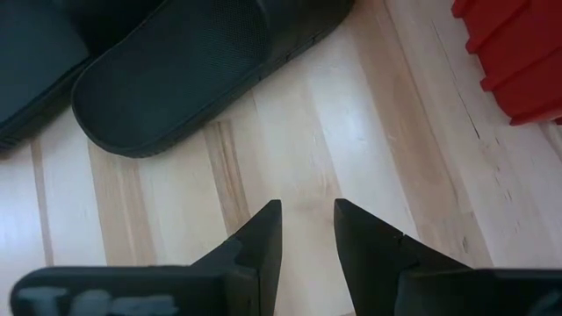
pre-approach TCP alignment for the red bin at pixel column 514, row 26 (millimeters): right by 139; up by 72
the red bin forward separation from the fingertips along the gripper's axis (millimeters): 105
